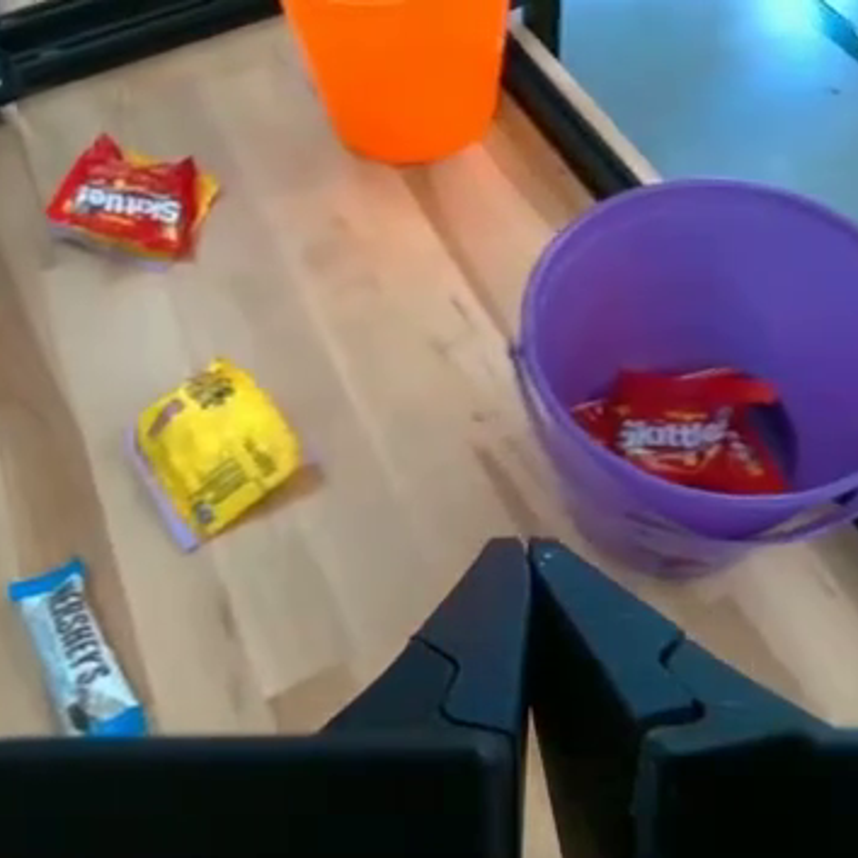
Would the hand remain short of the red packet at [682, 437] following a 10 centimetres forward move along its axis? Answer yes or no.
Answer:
Yes.
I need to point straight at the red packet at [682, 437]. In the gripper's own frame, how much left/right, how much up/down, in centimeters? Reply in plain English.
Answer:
The gripper should go 9.0 centimetres right and 7.0 centimetres down.
